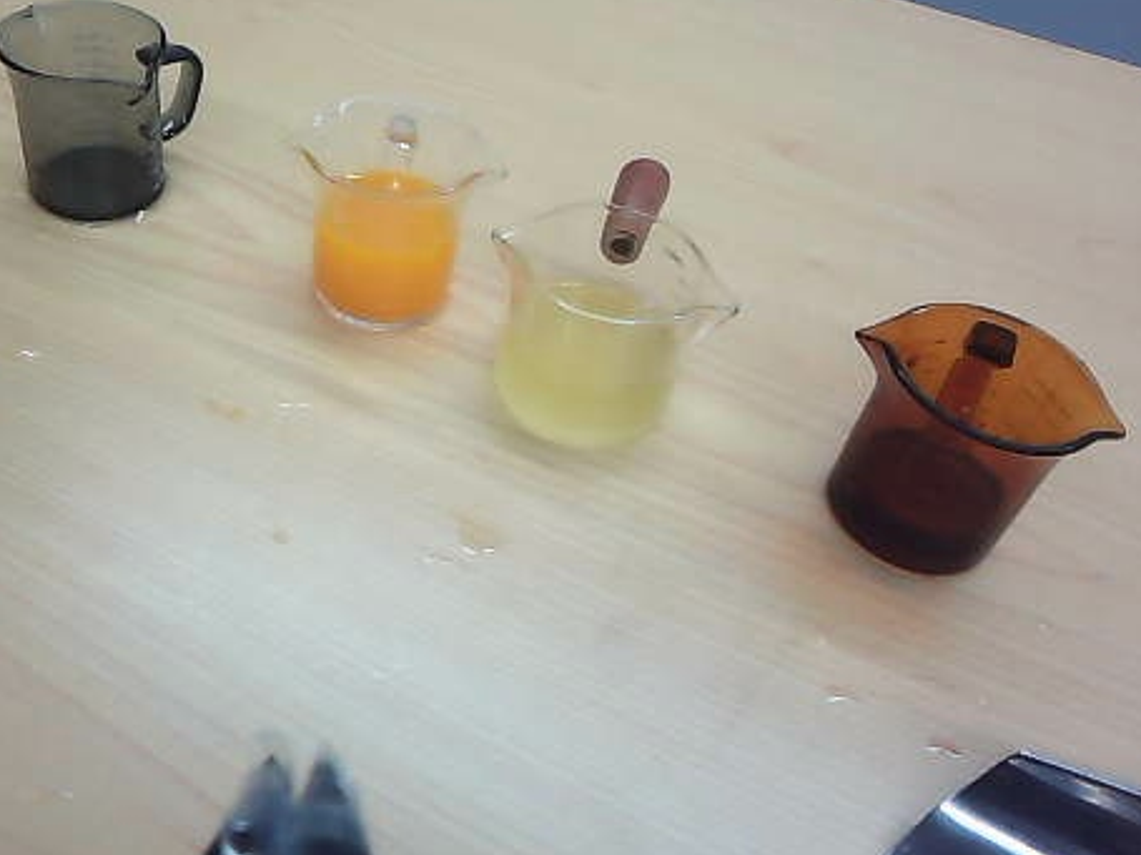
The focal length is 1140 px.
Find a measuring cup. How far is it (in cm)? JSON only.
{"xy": [981, 399], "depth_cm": 32.9}
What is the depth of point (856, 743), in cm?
29.9
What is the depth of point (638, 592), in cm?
32.7
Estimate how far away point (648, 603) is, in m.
0.325
